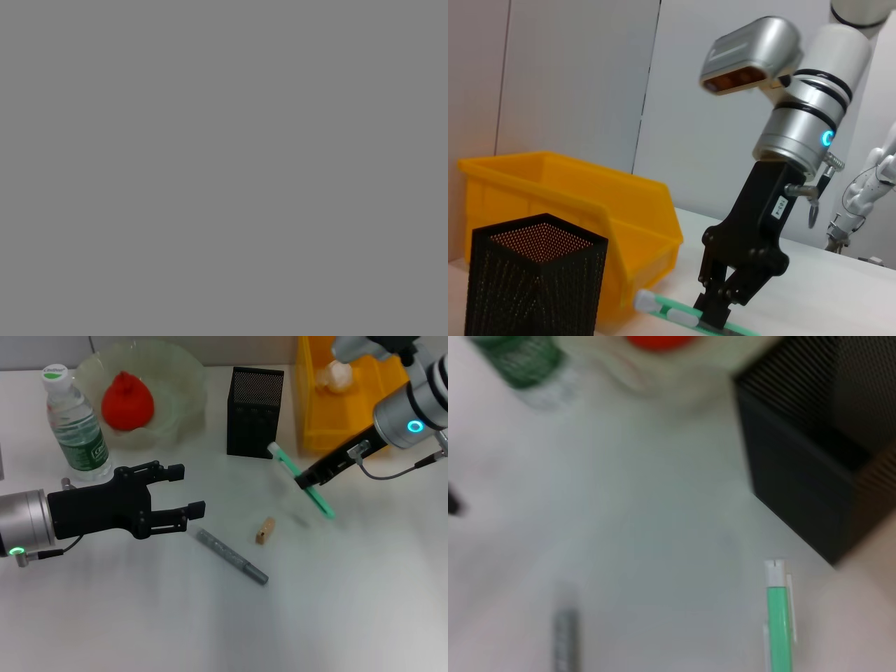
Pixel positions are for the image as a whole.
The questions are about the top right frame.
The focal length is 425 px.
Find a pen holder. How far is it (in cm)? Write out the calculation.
Pixel: (535, 287)
Endpoints: (469, 272), (601, 281)
Span in the image = √((601 - 469)² + (281 - 272)²) = 132 px
True span ≈ 9.6 cm
Depth = focal length × true span / span in the image = 425 × 9.6 / 132 = 30.9 cm
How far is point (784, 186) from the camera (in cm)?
36.8
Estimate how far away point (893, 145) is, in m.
2.045
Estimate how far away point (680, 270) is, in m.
0.576
